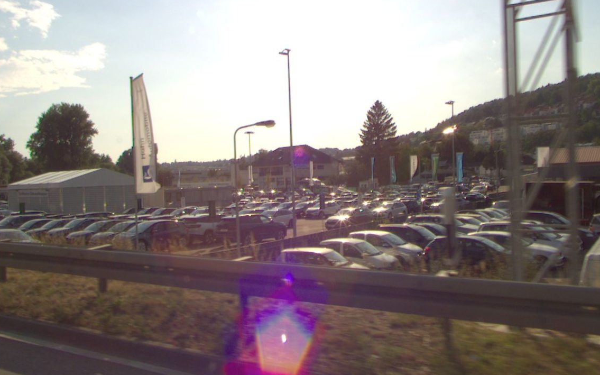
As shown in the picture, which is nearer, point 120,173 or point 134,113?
point 134,113

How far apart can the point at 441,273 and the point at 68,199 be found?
176ft

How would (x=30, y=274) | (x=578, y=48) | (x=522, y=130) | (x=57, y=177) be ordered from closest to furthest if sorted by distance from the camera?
1. (x=578, y=48)
2. (x=522, y=130)
3. (x=30, y=274)
4. (x=57, y=177)

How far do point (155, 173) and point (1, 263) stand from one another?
12079mm

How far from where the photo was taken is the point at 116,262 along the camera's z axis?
5.48 m

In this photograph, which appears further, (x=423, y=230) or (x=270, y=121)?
(x=423, y=230)

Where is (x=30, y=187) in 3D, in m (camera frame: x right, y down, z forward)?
(-29.90, 0.01, 56.83)

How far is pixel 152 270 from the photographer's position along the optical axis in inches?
209

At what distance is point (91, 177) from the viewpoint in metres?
55.8

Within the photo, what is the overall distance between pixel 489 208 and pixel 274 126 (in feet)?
103

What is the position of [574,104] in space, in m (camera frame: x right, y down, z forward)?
(2.40, -0.69, 4.58)

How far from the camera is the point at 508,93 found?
4.77 m

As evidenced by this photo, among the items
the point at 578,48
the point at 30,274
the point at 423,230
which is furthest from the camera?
the point at 423,230

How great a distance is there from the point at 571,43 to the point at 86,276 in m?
5.32

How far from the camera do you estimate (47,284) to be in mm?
6659

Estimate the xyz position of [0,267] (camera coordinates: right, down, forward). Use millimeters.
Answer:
(-3980, 1024, 6831)

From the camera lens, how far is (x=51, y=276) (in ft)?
23.8

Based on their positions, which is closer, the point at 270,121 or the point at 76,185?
the point at 270,121

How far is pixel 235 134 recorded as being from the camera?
18.0 meters

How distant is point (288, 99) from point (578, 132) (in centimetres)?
2355

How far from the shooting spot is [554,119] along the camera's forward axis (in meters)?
4.65

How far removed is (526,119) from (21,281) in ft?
21.3

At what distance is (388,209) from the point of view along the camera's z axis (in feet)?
155
